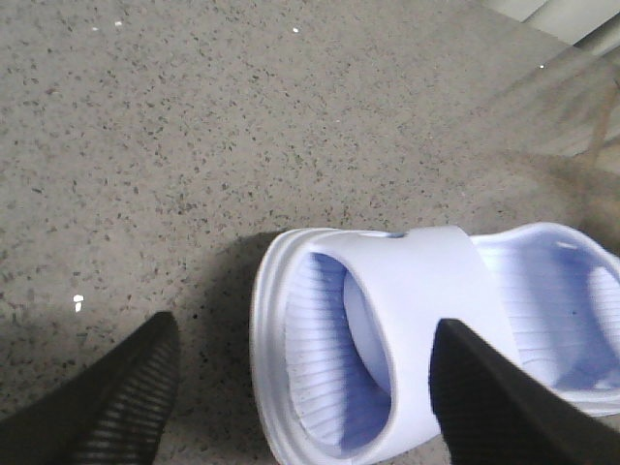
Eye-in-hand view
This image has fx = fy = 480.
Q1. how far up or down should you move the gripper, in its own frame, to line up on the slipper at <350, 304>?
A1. It's 29 mm down in the gripper's frame.

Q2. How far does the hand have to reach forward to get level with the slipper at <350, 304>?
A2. About 68 mm along the axis.

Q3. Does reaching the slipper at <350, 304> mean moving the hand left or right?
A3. Looks like right.

